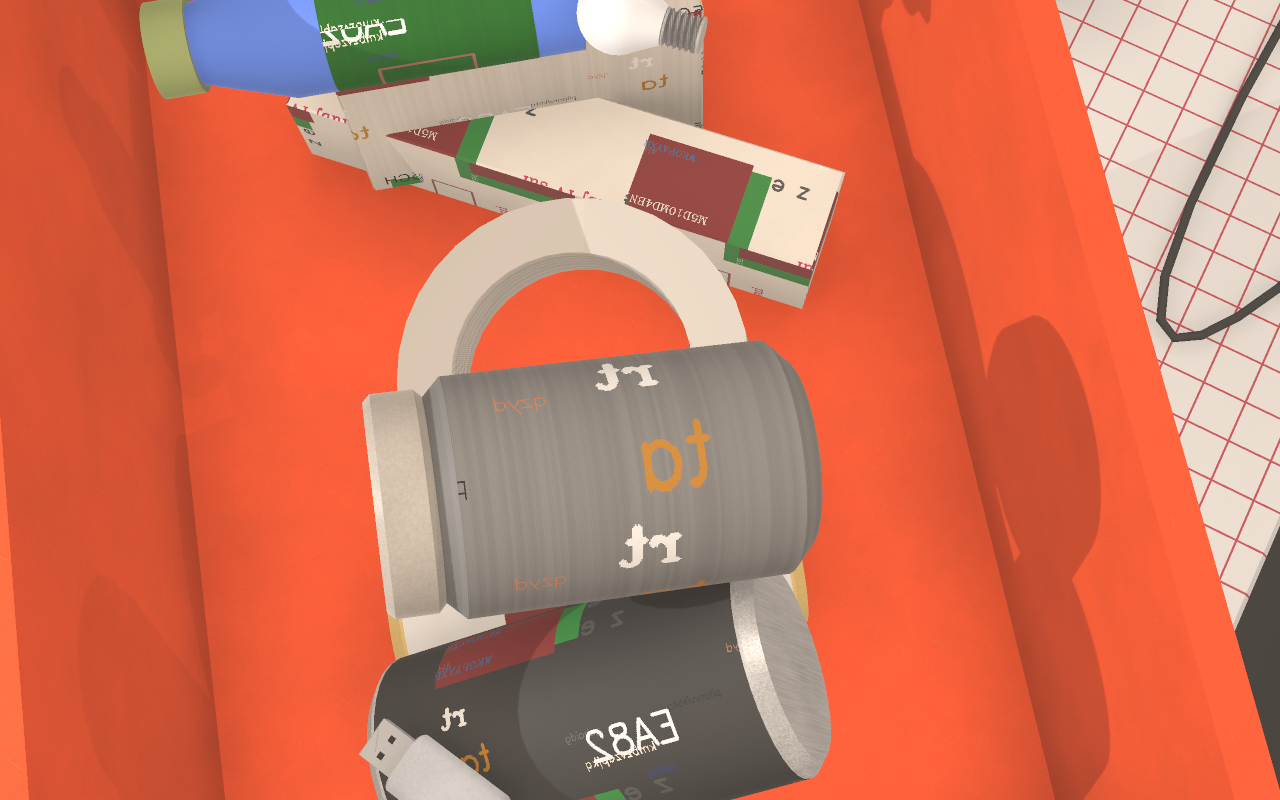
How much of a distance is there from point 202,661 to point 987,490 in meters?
0.278

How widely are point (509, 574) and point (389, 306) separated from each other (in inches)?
8.61

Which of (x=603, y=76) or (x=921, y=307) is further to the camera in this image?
(x=921, y=307)

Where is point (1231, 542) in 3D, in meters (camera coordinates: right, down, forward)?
(0.211, 0.051, 0.541)

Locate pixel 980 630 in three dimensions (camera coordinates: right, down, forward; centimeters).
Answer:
(11.9, 8.1, 53.1)

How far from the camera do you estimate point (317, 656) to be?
53.2 cm

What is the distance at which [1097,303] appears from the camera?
387 millimetres

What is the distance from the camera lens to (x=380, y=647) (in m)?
0.533

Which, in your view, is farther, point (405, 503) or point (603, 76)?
point (603, 76)

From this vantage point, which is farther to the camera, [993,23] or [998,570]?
[998,570]

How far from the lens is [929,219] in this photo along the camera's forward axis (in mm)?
545

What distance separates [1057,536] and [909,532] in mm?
88

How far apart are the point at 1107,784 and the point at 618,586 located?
0.174 metres

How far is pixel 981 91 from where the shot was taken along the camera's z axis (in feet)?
1.489

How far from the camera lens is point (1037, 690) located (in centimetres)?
51.3

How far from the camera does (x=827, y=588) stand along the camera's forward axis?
0.536 meters

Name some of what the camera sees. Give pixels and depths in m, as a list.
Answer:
- bulb [638, 26]: 0.452 m
- bottle [342, 41]: 0.461 m

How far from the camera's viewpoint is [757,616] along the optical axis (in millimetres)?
407
